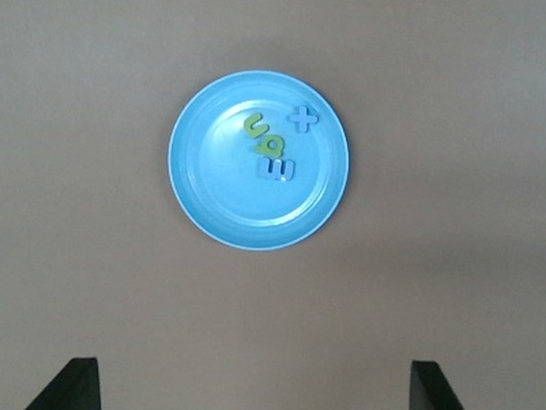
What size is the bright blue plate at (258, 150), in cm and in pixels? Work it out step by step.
Physical size ≈ 19.9 cm
Edges: (258, 71), (258, 249)
Size in the image = 249 - 71 = 178 px
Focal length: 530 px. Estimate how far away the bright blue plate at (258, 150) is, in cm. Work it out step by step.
Depth = focal length × physical size / size in the image = 530 × 19.9 / 178 = 59.3 cm
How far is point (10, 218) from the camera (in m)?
0.627
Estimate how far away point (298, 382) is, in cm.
65.0
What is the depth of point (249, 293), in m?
0.634
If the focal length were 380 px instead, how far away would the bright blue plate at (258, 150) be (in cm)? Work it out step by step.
Depth = focal length × physical size / size in the image = 380 × 19.9 / 178 = 42.5 cm
